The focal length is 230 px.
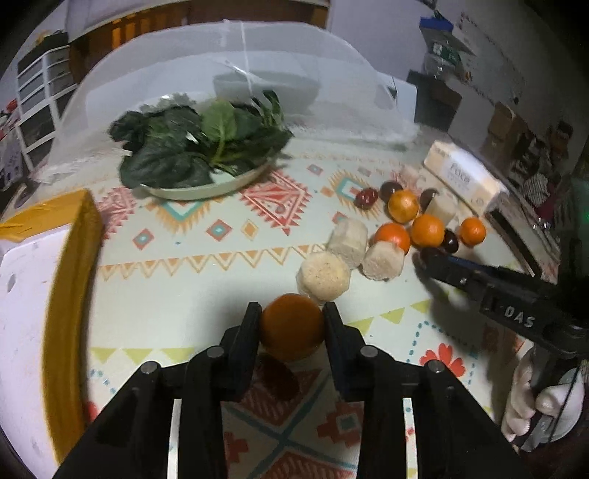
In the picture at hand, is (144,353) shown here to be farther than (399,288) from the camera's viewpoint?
No

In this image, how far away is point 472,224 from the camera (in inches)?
8.16

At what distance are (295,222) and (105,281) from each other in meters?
0.175

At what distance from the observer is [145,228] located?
0.174m

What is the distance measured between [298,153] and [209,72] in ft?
0.900

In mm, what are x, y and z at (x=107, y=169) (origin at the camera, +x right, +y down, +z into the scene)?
(-263, -115, 226)

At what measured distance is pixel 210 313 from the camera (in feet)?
0.456

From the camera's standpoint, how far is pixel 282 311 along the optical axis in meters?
0.109

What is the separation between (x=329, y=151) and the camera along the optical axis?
301 millimetres

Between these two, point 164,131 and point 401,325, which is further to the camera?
point 164,131

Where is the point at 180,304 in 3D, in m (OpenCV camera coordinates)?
(-0.077, 0.037, 0.139)

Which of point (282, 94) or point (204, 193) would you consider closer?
point (204, 193)

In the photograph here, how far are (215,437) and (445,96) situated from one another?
175.9 centimetres

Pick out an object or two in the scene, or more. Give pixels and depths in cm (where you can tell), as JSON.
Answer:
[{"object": "tangerine", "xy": [293, 328], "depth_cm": 10.4}, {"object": "red date", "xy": [278, 376], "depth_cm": 11.9}, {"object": "yellow-rimmed box", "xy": [33, 295]}]

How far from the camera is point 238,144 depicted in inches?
7.71

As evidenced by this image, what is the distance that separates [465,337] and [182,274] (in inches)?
9.54

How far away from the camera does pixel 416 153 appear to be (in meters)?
0.377

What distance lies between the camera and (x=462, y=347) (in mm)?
140
